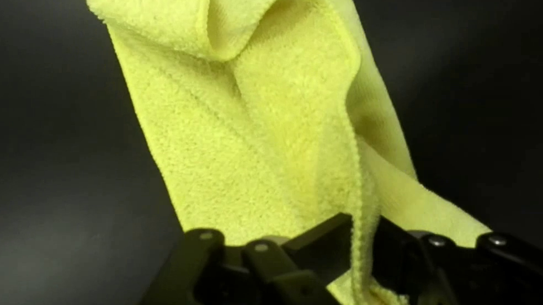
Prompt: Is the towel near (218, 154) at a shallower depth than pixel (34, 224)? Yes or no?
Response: Yes.

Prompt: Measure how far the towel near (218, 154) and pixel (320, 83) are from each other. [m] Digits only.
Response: 0.065

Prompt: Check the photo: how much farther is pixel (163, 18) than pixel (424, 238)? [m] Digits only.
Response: 0.056

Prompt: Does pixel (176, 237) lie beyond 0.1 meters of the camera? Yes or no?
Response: Yes.

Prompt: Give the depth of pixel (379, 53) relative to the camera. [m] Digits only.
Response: 0.230

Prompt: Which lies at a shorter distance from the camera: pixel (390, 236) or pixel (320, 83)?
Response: pixel (390, 236)

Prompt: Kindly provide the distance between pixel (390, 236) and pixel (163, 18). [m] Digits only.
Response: 0.133

